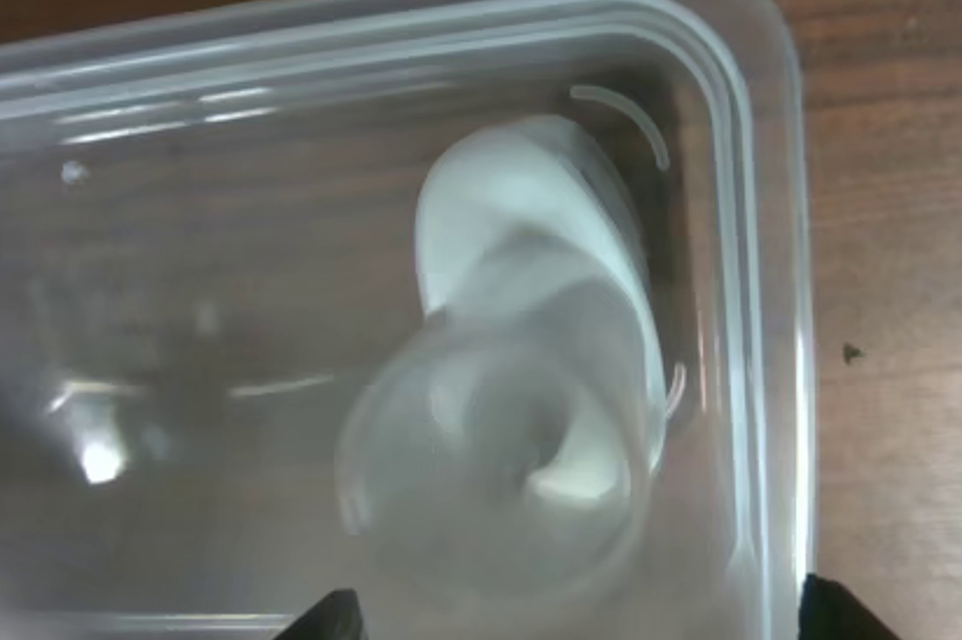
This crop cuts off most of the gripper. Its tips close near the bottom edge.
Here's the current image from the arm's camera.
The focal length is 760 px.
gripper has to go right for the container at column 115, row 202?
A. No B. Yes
A. No
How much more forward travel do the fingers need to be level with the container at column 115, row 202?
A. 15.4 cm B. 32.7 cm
A. 15.4 cm
